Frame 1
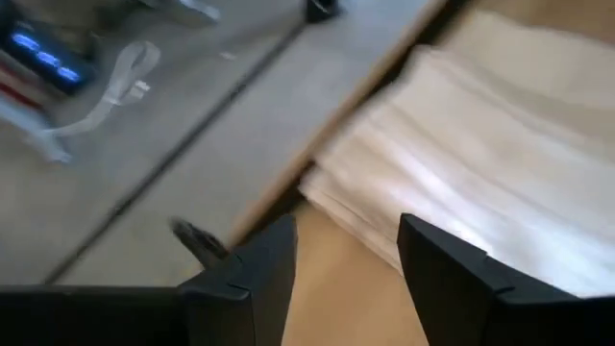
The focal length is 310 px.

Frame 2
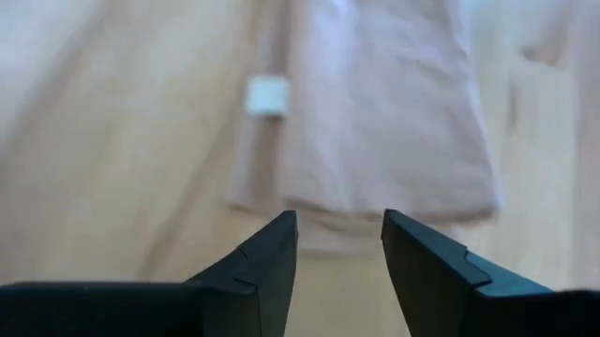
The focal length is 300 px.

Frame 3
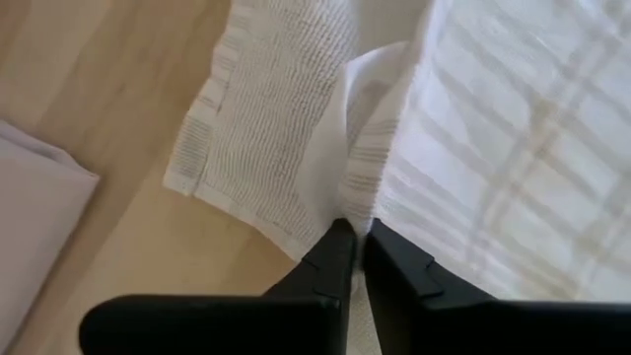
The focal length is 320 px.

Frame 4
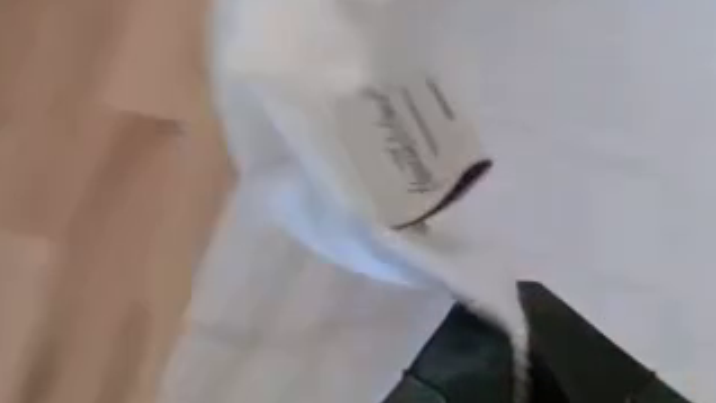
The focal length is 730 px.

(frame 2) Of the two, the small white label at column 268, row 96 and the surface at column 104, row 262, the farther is the small white label at column 268, row 96.
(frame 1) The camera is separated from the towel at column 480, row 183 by 7.6 inches.
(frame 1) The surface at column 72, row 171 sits 66.2 inches from the camera.
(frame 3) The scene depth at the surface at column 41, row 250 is 5.1 inches.
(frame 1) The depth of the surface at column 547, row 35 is 10.7 inches.
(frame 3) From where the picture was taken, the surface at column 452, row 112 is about 5.5 inches away.
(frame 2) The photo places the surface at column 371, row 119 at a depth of 7.3 inches.
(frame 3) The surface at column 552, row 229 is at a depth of 6.3 inches.
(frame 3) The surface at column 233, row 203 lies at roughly 5.3 inches from the camera.
